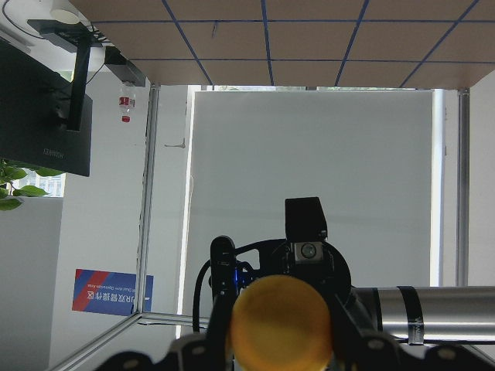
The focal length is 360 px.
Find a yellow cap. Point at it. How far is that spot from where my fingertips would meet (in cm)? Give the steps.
Where the fingertips would meet: at (275, 314), depth ≈ 16.0 cm
Yellow cap: at (281, 330), depth ≈ 13.1 cm
Forward = object depth - fingertip depth = 13.1 - 16.0 = -2.9 cm
Right of the fingertips ≈ 0.0 cm
Down from the fingertips ≈ -0.5 cm
Straight-line distance = √(forward² + right² + down²) = √((-2.9)² + 0.0² + (-0.5)²) = 2.9 cm
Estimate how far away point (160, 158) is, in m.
2.60
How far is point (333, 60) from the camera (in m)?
1.15
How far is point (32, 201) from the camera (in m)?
2.74
